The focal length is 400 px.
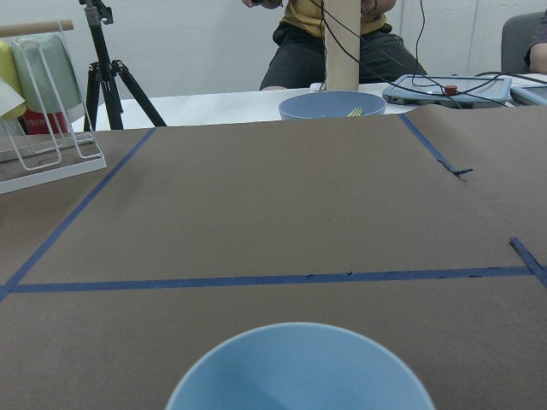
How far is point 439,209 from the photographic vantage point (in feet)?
1.220

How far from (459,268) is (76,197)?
39.6 cm

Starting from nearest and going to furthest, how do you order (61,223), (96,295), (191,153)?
(96,295)
(61,223)
(191,153)

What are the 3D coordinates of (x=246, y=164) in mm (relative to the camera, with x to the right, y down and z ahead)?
(-34, -54, 498)

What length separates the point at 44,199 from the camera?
45.2cm

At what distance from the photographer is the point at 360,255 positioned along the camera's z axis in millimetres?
319

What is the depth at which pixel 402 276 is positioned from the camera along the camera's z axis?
294 mm

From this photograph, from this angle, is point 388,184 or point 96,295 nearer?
point 96,295

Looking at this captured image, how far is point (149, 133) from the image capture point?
63.7cm

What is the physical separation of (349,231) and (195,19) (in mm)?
2245

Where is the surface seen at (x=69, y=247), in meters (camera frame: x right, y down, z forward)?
(-0.185, 0.036, 0.360)

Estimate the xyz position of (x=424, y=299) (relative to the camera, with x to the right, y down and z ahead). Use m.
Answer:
(0.102, 0.063, 0.271)

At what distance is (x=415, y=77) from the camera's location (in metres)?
1.152

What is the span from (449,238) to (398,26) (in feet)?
7.496

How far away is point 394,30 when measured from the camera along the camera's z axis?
2.282 meters

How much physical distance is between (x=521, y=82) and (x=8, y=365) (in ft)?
4.234

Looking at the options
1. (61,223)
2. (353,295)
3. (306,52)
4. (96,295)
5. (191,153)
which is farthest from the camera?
(306,52)

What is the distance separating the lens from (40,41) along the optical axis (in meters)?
0.471

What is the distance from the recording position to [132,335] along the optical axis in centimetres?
26.1

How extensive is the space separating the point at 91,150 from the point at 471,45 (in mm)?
2411

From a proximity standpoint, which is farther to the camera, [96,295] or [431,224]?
[431,224]

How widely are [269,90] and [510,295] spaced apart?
1.154 meters

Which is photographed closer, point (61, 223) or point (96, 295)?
point (96, 295)
